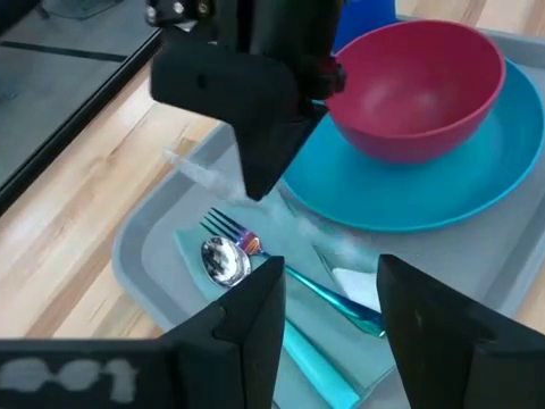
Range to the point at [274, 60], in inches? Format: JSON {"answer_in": 6.2}
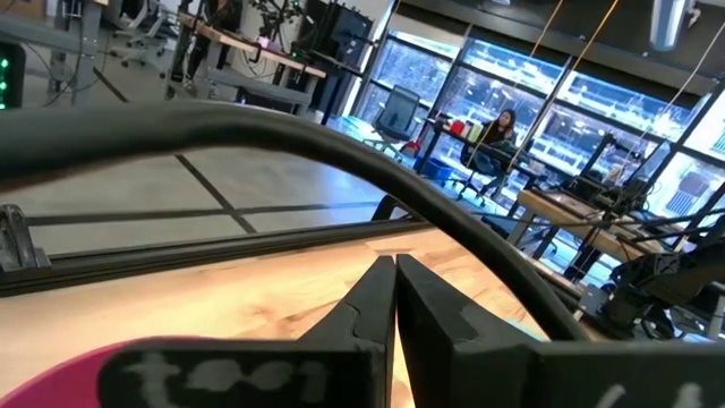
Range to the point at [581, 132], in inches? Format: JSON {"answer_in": 147.4}
